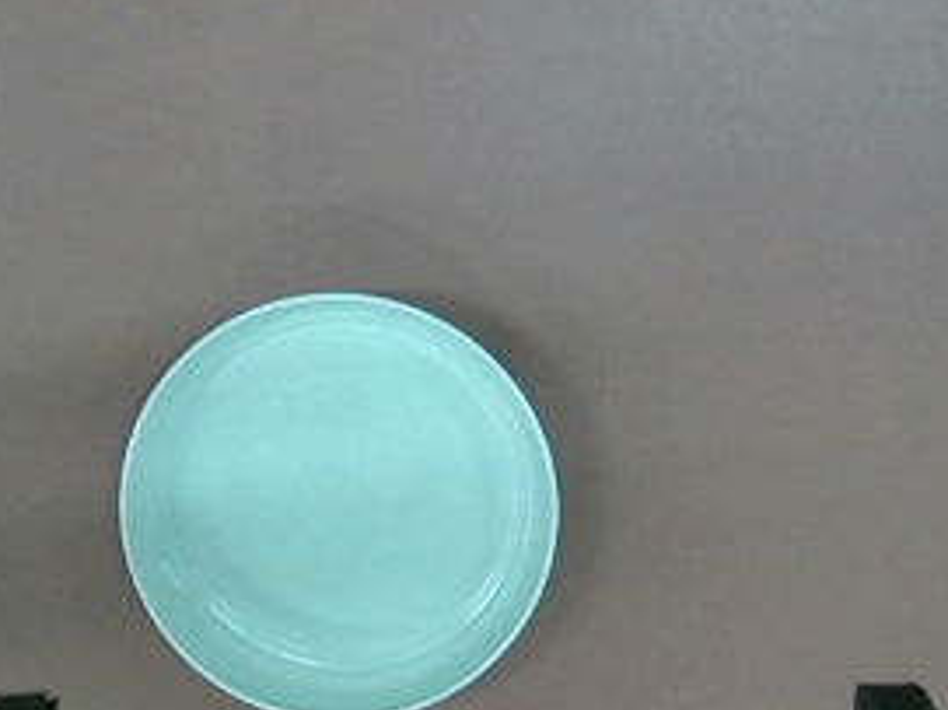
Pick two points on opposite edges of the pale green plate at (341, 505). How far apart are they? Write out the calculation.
Actual size ≈ 19.9 cm
Edges: (120, 508), (557, 508)
Size in pixels = 557 − 120 = 437 px
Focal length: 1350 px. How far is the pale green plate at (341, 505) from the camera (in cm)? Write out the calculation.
Depth = focal length × actual size ÷ size in pixels = 1350 × 19.9 ÷ 437 = 61.5 cm
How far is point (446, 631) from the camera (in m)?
0.628
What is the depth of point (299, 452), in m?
0.626
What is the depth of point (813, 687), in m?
0.640
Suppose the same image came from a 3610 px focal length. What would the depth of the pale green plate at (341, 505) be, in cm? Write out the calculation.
Depth = focal length × actual size ÷ size in pixels = 3610 × 19.9 ÷ 437 = 164.4 cm
